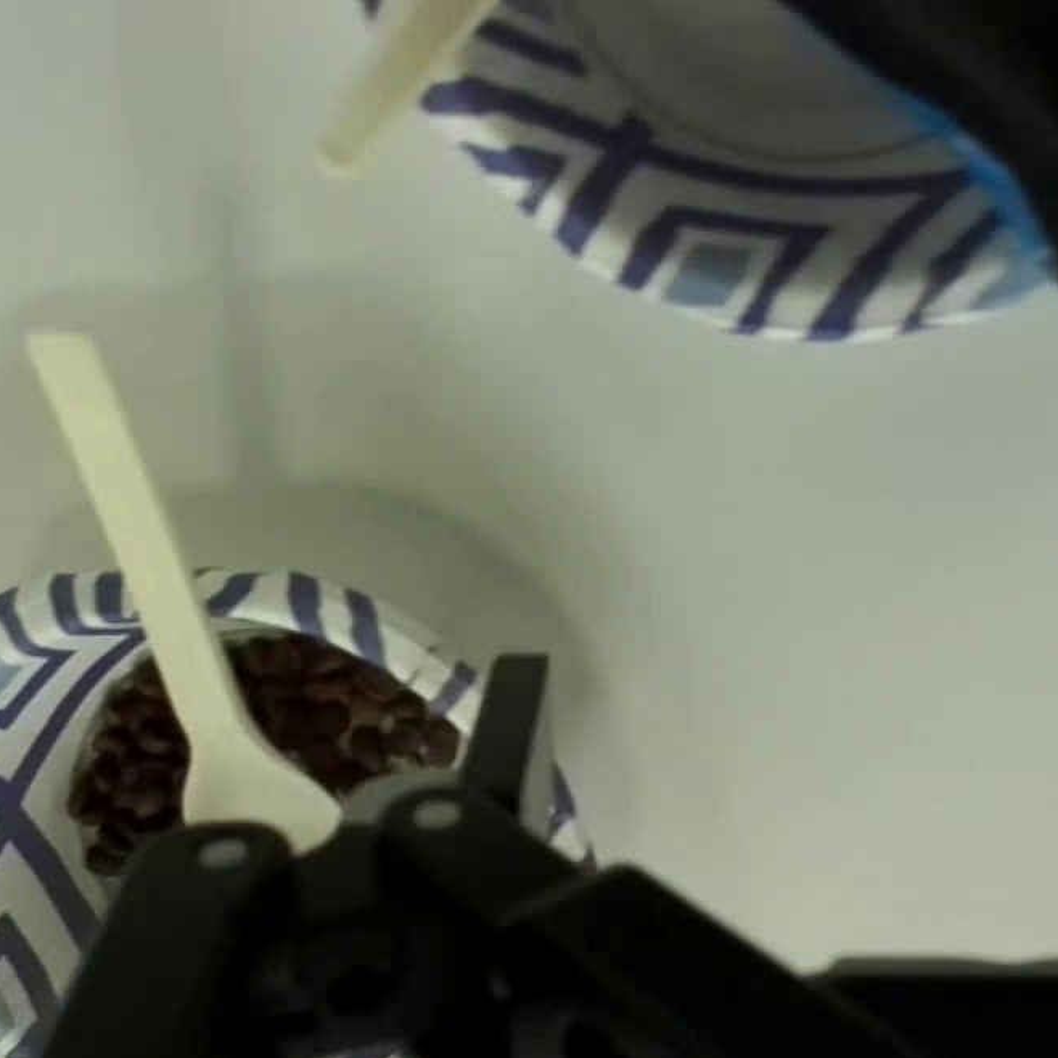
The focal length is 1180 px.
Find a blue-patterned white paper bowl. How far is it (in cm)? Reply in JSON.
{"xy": [852, 246], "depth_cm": 18.7}
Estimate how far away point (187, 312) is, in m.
0.229
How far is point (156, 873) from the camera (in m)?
0.105
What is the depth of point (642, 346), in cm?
22.3
